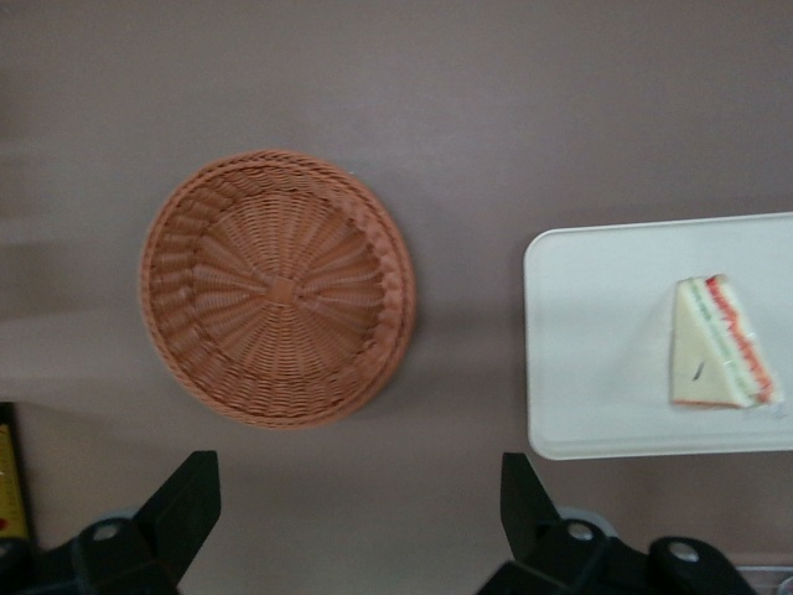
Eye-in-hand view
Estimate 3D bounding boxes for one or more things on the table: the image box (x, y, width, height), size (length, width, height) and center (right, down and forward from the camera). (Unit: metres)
1. brown wicker basket: [140, 151, 275, 278]; [0.282, 0.280, 0.059]; [-0.124, -0.004, 0.523] m

